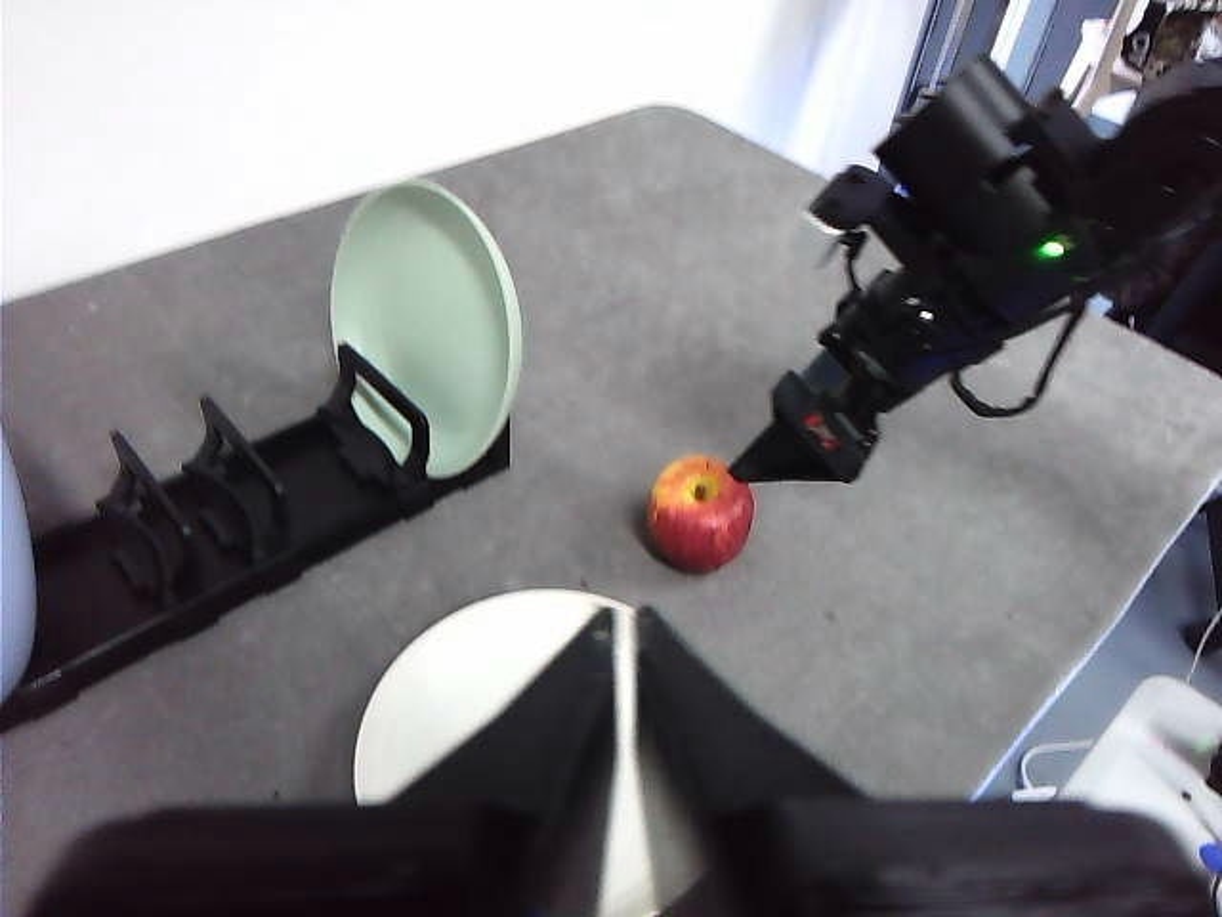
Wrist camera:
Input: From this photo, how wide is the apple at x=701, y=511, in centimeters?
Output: Best guess: 7.1 centimeters.
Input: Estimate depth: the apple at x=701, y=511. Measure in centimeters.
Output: Roughly 55.2 centimeters from the viewpoint.
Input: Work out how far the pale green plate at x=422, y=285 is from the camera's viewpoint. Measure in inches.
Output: About 23.9 inches from the camera.
